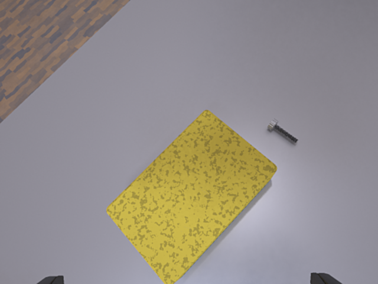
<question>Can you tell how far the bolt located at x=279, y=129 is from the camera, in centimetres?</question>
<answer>Roughly 21.4 centimetres.</answer>
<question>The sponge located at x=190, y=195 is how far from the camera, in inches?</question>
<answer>The sponge located at x=190, y=195 sits about 7.1 inches away.</answer>
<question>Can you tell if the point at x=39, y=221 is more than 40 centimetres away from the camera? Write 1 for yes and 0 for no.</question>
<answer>0</answer>
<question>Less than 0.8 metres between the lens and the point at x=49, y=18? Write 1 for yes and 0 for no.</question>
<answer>0</answer>
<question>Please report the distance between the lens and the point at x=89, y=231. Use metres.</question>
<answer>Somewhere near 0.219 metres.</answer>
